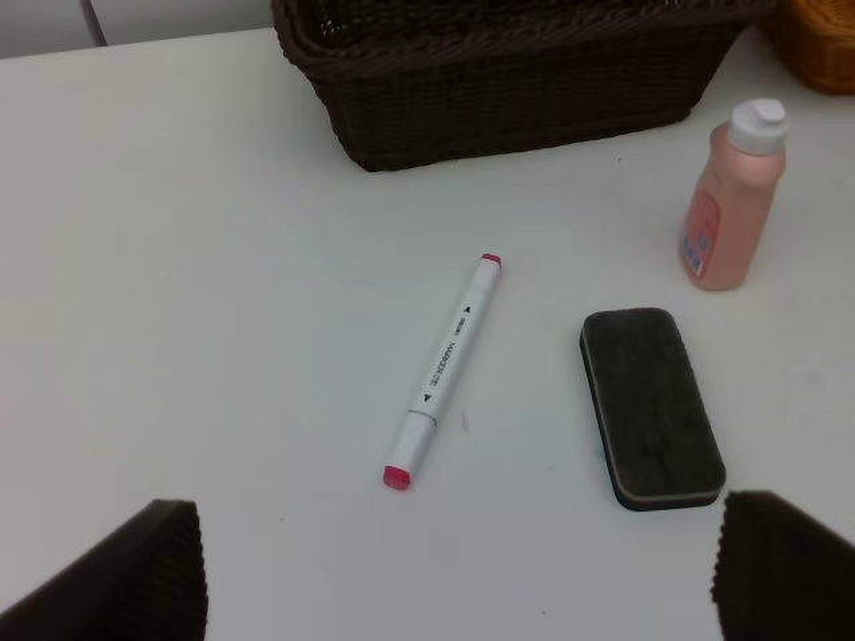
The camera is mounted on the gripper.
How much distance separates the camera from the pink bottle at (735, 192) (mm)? Looks like 424 mm.
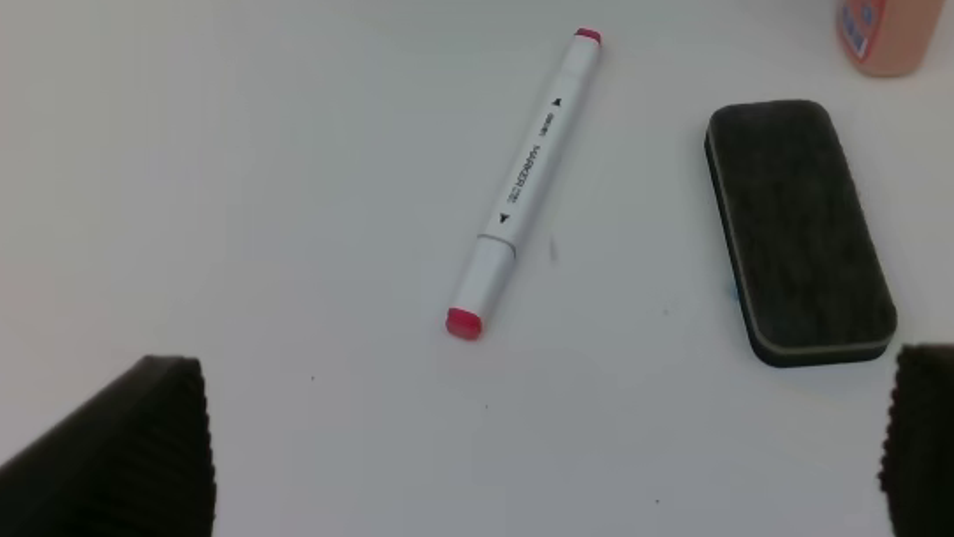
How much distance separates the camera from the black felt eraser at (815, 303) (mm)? Looks like 381 mm.
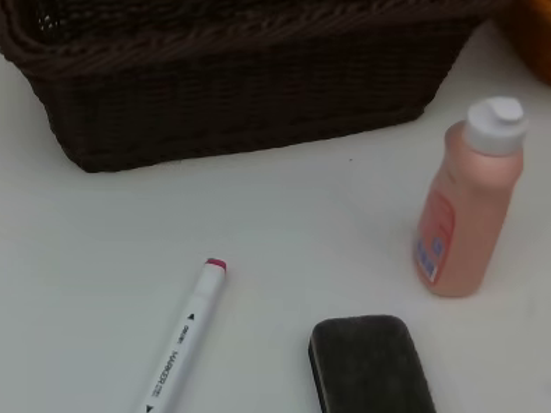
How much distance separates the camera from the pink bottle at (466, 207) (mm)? Looks like 432 mm.
